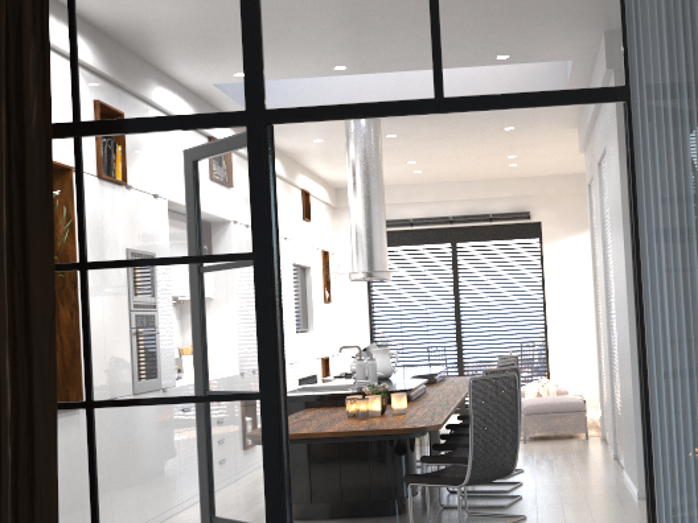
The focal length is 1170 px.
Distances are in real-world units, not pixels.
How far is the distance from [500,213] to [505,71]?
12412mm

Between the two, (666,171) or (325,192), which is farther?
(325,192)

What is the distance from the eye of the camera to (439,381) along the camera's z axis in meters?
10.7

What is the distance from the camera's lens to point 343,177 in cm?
1586

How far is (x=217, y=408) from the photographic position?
4.35 meters

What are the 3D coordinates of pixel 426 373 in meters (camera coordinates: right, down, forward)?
(0.69, 1.00, 10.46)

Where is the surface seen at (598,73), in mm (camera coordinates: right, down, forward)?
(903, -684, 4202)

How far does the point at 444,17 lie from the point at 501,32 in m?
0.22

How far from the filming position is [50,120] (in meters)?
4.10

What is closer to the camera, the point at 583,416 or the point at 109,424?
the point at 109,424

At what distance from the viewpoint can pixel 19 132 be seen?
419 cm

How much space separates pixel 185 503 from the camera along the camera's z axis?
435cm

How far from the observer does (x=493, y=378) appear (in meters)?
6.62

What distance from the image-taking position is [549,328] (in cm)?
1653

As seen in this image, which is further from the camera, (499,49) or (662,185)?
(499,49)

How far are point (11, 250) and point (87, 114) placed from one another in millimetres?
637

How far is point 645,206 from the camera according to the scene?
3.92 m

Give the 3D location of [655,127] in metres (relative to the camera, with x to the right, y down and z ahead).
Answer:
(1.03, -0.45, 3.90)

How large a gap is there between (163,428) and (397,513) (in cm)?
407

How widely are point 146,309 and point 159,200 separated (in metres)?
0.41

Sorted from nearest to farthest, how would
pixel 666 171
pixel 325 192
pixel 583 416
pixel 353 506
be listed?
pixel 666 171 → pixel 353 506 → pixel 583 416 → pixel 325 192

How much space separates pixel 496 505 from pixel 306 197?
24.4ft

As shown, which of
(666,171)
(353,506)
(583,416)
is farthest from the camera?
(583,416)
